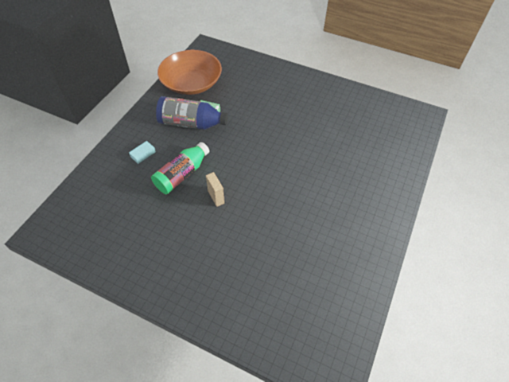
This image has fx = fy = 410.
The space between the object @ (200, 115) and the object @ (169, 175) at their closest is 5.3 centimeters.
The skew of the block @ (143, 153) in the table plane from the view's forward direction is 44°.
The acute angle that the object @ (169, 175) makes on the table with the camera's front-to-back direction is 39°.
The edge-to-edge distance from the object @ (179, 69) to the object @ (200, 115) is 3.1 centimeters.
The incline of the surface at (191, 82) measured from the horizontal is 0°.
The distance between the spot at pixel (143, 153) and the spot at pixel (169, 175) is 12.0 centimeters.
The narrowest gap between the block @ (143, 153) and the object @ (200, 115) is 5.9 centimeters.
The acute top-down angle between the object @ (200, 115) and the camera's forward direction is 80°.
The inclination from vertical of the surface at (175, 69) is 49°.
